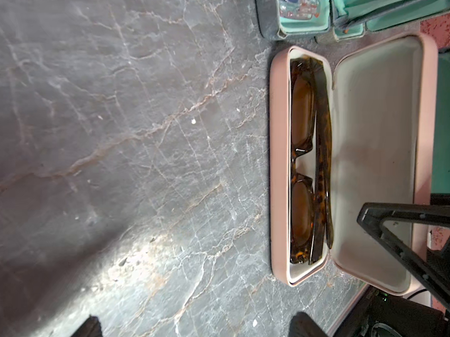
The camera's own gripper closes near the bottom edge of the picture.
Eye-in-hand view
Fingertips: closer than 10 in to the case @ (381,83)?
=> yes
